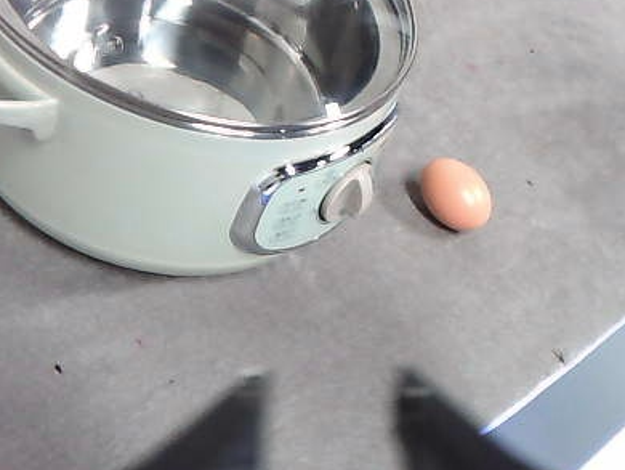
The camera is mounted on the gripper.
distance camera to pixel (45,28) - 16.7 in
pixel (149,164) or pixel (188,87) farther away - Pixel (188,87)
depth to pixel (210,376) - 15.7 in
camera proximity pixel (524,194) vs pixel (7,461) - Pixel (7,461)
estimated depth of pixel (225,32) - 19.8 in
